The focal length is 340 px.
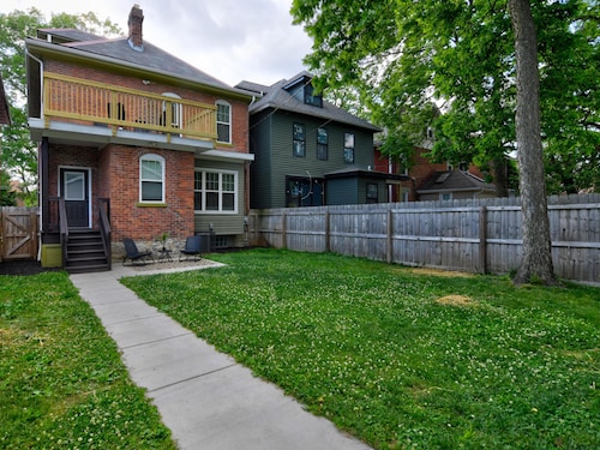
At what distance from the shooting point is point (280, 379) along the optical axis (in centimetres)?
291

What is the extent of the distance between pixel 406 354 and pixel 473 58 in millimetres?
9840

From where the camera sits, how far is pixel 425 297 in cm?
607

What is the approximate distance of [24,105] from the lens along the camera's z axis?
21.3 metres

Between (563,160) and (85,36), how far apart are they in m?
22.6

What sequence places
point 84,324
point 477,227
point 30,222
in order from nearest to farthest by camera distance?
1. point 84,324
2. point 477,227
3. point 30,222

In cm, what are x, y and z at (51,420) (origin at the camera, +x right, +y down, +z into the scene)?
(-176, 138, 226)

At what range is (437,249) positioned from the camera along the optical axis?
9.52m

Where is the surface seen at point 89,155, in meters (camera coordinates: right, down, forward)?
(-7.33, -2.41, 11.22)

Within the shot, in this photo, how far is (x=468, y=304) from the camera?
5611 mm

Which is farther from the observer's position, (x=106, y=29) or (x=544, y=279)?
(x=106, y=29)

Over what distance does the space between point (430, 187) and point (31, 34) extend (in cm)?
2772

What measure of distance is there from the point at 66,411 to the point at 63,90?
9.51m

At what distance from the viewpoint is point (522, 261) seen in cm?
714

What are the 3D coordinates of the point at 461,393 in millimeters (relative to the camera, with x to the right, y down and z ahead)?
(1261, 1325, 2747)

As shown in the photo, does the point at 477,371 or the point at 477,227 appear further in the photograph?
the point at 477,227

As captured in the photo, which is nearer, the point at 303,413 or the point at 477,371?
the point at 303,413

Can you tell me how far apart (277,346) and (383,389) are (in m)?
1.26

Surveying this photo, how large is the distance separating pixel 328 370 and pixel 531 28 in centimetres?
797

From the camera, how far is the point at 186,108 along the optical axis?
11180 mm

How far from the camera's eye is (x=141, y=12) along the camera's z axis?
41.8 ft

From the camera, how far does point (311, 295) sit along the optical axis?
5.98 metres

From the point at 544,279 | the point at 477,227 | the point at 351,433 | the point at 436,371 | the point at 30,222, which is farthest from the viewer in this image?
the point at 30,222
